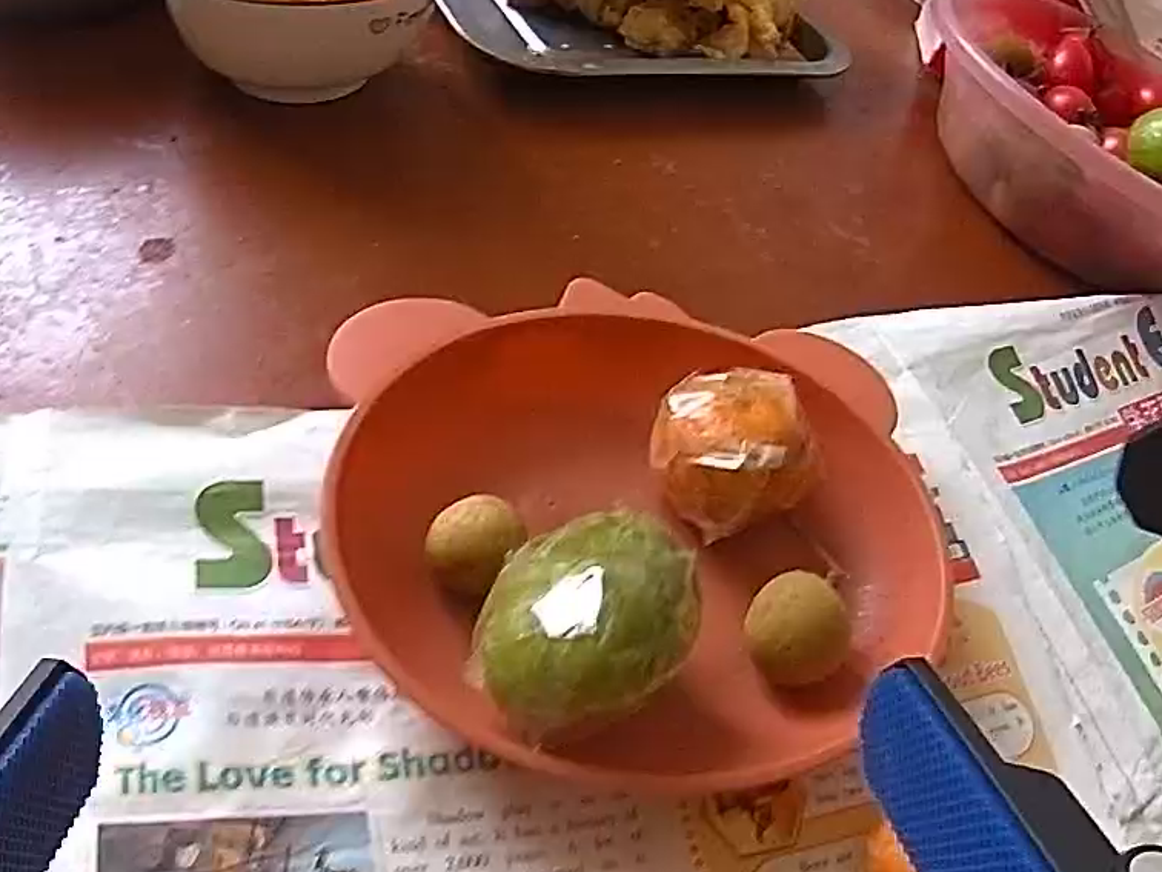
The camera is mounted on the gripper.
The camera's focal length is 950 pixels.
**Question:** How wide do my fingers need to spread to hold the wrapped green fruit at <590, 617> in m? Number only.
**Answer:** 0.050

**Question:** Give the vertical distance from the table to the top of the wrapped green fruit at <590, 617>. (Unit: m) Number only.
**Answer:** 0.050

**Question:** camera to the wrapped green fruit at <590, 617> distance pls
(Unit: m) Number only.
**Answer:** 0.176

